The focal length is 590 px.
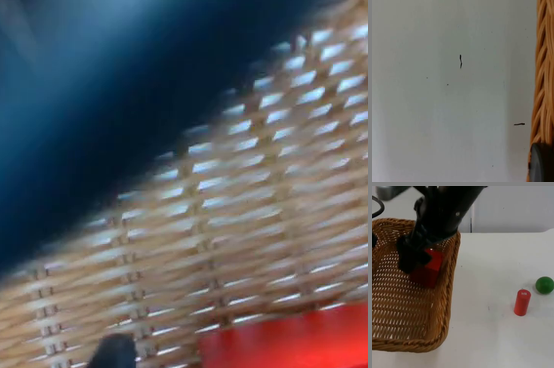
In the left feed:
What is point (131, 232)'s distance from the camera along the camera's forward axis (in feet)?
0.676

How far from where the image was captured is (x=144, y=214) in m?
0.208

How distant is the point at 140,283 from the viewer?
0.202 m

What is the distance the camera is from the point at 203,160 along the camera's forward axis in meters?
0.214

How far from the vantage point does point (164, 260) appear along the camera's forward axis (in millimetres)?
204

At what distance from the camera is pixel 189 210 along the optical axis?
208mm

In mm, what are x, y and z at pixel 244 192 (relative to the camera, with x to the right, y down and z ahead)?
(21, 3, 210)

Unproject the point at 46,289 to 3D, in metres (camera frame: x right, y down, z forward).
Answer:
(-0.047, 0.036, 0.200)

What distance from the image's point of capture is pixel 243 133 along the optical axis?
0.708ft

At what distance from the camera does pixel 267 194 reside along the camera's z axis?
211mm

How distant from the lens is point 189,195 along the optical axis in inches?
8.26

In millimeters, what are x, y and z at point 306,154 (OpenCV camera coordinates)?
(44, -10, 215)
